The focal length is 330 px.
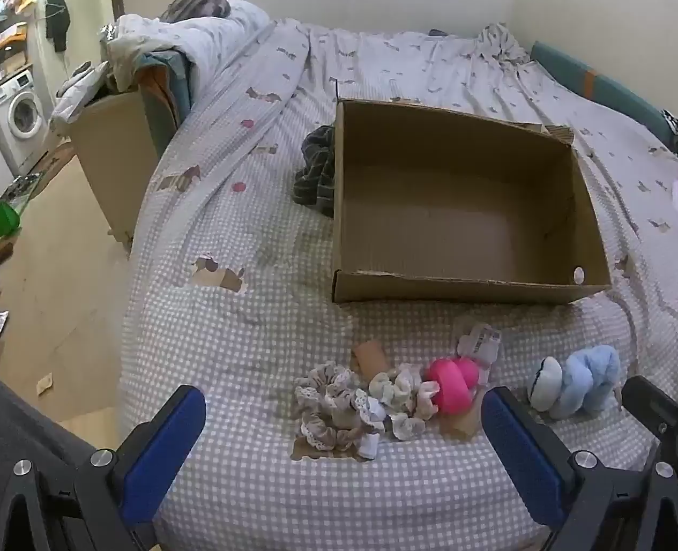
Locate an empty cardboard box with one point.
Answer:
(460,282)

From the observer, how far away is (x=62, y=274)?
1009 millimetres

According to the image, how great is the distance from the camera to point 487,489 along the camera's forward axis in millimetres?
193

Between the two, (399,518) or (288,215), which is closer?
(399,518)

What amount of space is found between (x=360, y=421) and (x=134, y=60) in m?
0.638

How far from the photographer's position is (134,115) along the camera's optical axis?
62.1 cm

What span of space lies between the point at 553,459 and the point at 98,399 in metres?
1.081

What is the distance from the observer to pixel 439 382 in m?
0.244

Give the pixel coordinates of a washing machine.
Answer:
[23, 113]

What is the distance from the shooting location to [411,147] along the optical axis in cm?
35.8

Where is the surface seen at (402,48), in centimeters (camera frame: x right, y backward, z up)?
(24.7, -106.7, 90.3)

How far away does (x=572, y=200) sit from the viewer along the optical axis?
31.6 cm

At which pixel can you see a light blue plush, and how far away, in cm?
[583, 376], 20.7 cm

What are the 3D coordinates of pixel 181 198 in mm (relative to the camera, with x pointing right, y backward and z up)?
(-231, -439, 116)

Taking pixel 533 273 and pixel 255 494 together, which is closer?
pixel 255 494

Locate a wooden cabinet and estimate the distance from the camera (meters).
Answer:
(116,162), 0.723 meters

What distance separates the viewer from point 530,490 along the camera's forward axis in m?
0.063

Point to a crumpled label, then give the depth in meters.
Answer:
[478,344], 0.280 meters

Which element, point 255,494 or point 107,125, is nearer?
point 255,494

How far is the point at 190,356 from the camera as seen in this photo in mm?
274

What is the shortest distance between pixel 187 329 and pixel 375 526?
0.782 feet

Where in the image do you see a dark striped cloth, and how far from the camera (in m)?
(317,170), 0.406 m

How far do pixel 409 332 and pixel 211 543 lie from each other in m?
0.249
